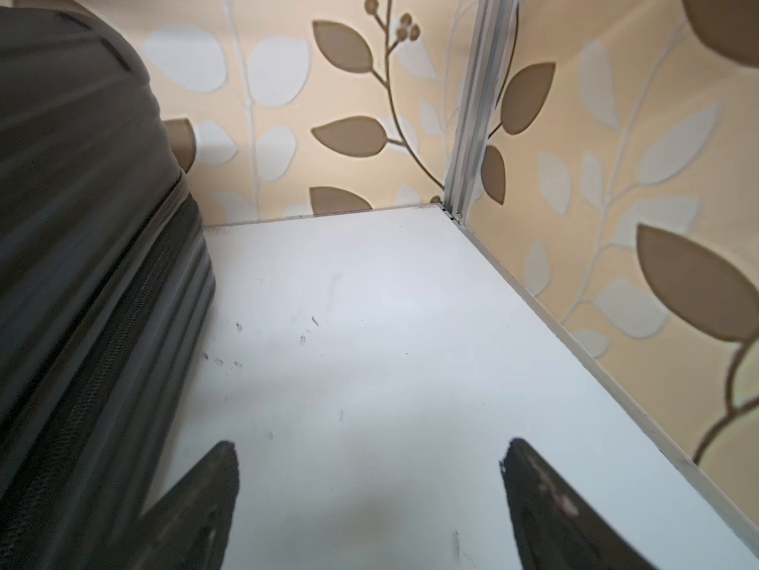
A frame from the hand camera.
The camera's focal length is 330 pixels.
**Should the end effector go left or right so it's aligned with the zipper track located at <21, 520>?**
I'm going with left.

